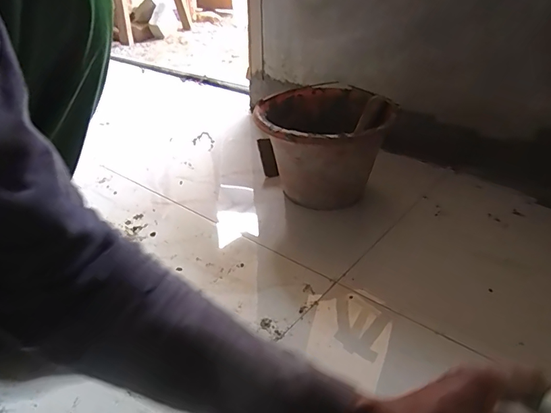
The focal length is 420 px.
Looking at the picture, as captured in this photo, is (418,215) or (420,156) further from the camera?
(420,156)

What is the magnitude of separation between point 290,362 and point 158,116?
1398 mm

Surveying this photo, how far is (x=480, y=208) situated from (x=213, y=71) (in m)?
1.564

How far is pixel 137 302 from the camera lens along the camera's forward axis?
288mm

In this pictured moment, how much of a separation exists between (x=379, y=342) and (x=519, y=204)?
475 millimetres

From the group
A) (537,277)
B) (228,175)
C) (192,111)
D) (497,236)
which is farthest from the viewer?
(192,111)

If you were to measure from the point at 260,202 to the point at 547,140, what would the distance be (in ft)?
1.981

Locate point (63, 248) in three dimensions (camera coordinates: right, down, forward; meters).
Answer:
(-0.134, 0.027, 0.263)

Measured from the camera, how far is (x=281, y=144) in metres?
0.698

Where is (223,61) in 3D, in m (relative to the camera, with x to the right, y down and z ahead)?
(-0.255, -0.707, 2.046)

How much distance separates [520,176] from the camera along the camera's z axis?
904mm

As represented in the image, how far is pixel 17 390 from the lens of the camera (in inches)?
17.58

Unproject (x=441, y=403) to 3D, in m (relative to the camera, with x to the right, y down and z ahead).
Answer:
(0.120, 0.143, 0.303)

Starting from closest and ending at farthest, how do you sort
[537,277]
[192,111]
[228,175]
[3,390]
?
[3,390]
[537,277]
[228,175]
[192,111]

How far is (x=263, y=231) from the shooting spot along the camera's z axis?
2.360 feet

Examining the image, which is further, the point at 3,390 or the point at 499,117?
the point at 499,117

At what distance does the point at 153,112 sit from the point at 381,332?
129.1 cm

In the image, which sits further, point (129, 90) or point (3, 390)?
point (129, 90)

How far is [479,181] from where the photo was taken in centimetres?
89.4

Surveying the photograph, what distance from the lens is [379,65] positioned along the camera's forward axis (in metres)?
1.035

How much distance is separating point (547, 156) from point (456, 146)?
179 millimetres

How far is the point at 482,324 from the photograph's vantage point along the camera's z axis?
0.554 metres

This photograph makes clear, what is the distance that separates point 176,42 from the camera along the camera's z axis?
2.244 meters
